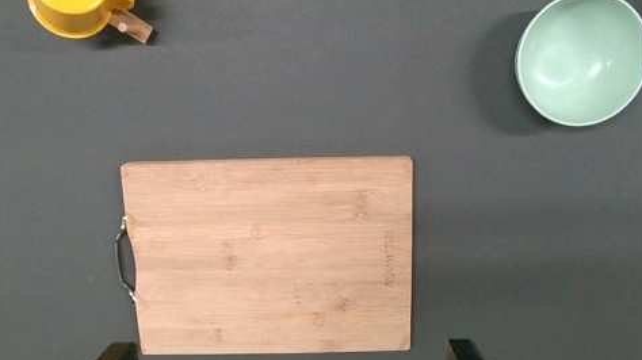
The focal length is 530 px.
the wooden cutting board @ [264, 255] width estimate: 32.6 cm.
